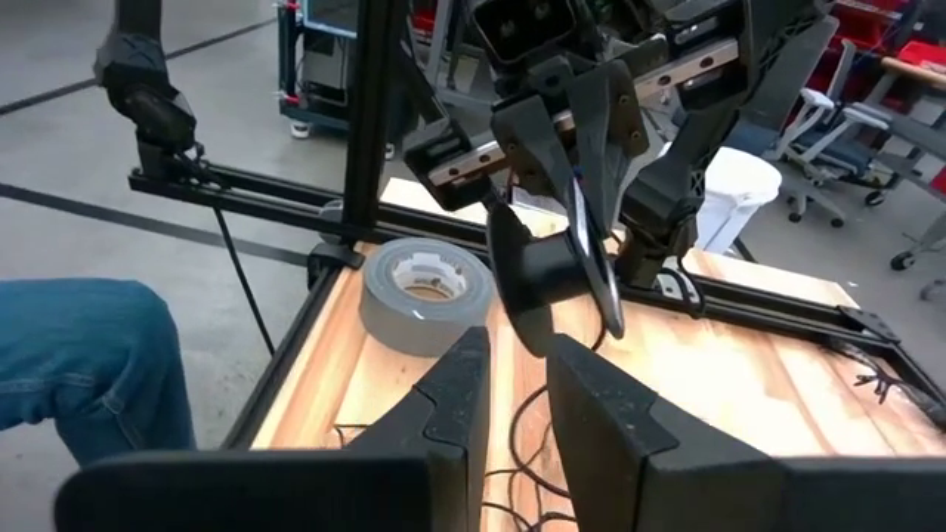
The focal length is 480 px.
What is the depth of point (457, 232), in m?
0.64
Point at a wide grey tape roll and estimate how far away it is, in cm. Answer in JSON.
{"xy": [429, 281], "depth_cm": 53.7}
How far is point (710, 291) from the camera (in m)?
0.66
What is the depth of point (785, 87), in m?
2.53
